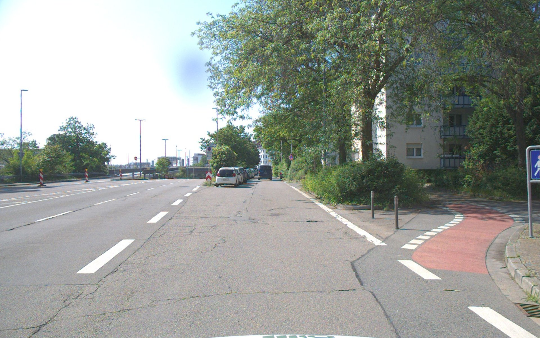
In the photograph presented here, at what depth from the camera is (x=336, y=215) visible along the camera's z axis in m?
14.4

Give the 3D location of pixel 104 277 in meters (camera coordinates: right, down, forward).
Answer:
(-2.30, 1.42, 6.14)

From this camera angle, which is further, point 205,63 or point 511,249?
point 205,63

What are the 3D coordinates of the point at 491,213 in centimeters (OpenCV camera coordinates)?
(727, 150, 1522)

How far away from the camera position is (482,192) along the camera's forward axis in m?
22.9

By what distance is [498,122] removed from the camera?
116ft

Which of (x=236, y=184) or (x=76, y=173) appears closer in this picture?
(x=236, y=184)

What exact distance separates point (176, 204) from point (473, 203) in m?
12.2

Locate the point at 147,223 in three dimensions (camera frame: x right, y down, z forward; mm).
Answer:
(-3382, 1438, 12066)

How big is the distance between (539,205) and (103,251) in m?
16.9

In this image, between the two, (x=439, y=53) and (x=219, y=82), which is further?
(x=219, y=82)

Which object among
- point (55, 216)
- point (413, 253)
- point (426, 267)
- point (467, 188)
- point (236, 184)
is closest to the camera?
point (426, 267)

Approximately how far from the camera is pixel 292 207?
17.2m

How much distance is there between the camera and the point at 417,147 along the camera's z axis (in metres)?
43.0

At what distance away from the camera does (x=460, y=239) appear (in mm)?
9888

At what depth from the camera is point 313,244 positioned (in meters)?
8.92

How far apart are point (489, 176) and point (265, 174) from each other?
39303 mm

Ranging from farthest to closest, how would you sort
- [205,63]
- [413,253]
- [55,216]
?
[205,63] → [55,216] → [413,253]

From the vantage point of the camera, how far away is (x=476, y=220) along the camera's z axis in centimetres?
1321

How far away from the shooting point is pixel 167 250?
8150mm

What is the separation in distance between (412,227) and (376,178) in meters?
6.38

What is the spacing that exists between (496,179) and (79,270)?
21.3 meters

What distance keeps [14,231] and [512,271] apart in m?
10.1
